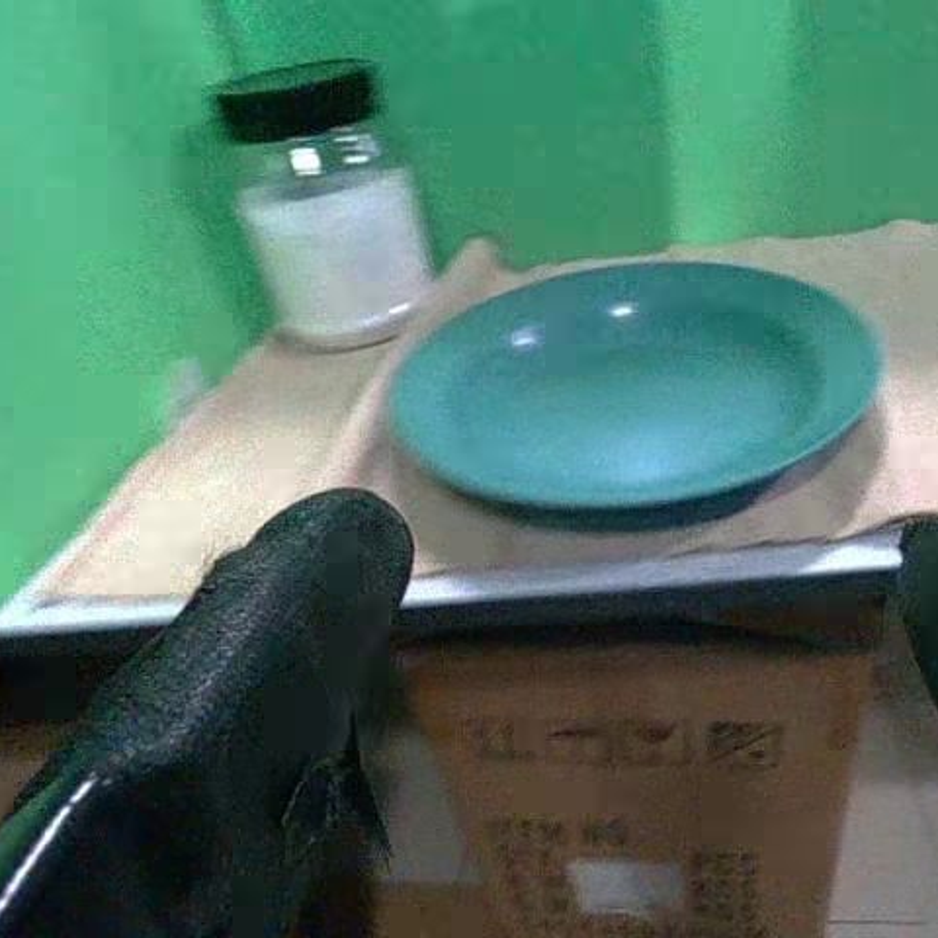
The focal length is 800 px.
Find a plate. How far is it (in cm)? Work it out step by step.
Location: (636, 385)
Endpoints: (391, 399), (879, 372)
Size in the image = √((879 − 391)² + (399 − 372)²) = 489 px
Real size ≈ 22.2 cm
Depth = focal length × real size / size in the image = 800 × 22.2 / 489 = 36.3 cm
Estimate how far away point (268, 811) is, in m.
0.066
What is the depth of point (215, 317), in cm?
47.3
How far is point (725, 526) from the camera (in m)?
0.309
